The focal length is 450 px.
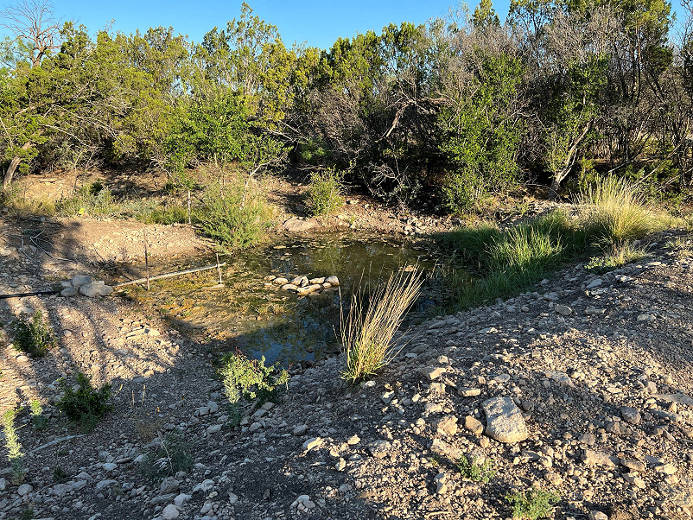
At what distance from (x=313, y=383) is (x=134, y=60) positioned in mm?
15664

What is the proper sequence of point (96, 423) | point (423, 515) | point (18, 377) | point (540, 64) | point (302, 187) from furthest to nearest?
point (302, 187) → point (540, 64) → point (18, 377) → point (96, 423) → point (423, 515)

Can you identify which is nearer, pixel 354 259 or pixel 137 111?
pixel 354 259

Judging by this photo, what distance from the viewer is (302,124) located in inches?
623

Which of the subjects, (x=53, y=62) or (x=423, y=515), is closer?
(x=423, y=515)

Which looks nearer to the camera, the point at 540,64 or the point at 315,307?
the point at 315,307

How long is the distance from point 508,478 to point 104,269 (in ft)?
28.2

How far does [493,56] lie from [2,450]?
40.3 feet

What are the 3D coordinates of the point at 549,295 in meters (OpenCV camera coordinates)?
(2.56, 0.45, 5.63)

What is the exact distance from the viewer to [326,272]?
29.7ft

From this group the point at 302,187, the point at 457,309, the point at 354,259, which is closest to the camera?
the point at 457,309

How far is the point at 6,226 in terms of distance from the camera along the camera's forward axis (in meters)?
9.25

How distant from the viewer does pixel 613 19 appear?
10883mm

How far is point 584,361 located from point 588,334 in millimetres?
622

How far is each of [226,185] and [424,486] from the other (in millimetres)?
10134

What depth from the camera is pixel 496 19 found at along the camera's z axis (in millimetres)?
13891

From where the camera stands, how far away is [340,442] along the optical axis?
303 centimetres

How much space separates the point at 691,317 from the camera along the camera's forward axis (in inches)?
161

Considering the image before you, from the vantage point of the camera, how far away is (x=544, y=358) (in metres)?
3.57

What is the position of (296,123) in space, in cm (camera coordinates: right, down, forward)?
(-184, -508, 1658)

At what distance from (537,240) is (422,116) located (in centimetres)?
685

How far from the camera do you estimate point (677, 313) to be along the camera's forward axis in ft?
13.8

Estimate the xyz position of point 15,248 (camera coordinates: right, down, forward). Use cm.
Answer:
(-631, -22, 852)
